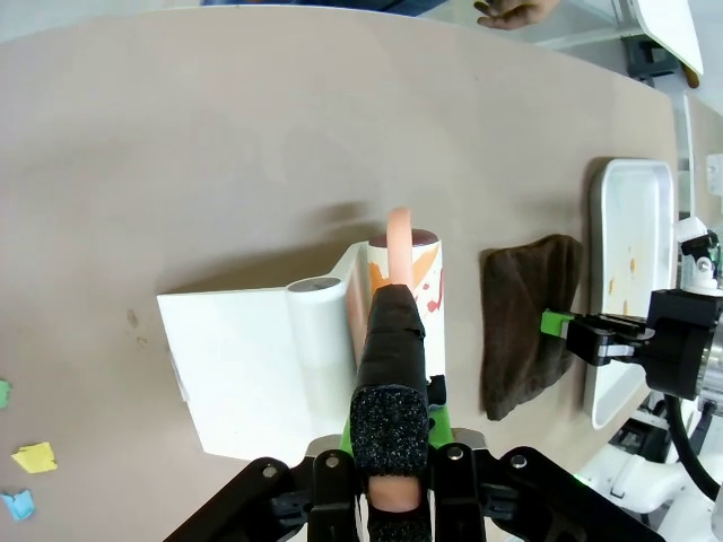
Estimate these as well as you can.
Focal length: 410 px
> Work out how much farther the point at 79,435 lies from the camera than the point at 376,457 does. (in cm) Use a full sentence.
Taking the point at 376,457 as the reference, the point at 79,435 is farther away by 9.2 cm.
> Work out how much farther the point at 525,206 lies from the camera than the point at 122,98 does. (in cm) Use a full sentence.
Taking the point at 122,98 as the reference, the point at 525,206 is farther away by 17.8 cm.
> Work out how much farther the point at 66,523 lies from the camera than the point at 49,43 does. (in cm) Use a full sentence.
Taking the point at 49,43 as the reference, the point at 66,523 is farther away by 3.4 cm.
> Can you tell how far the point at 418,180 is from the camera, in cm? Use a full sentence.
In this image, the depth of the point at 418,180 is roughly 28.7 cm.
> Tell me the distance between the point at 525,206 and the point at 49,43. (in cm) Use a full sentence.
distance from the point at 525,206 to the point at 49,43 is roughly 38.8 cm
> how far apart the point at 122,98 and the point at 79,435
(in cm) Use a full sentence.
The point at 122,98 and the point at 79,435 sit about 19.1 cm from each other.
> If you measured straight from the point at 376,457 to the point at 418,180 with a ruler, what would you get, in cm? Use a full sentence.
The direct distance between the point at 376,457 and the point at 418,180 works out to 22.7 cm.
